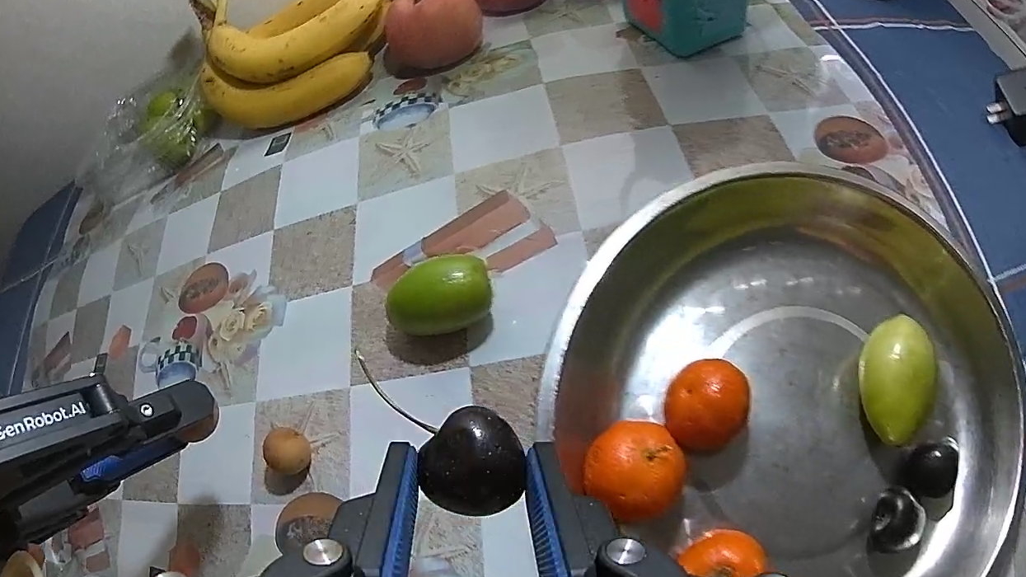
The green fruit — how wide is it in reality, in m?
0.037
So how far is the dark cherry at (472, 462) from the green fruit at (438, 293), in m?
0.127
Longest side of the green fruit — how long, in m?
0.054
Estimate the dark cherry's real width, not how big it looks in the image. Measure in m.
0.026
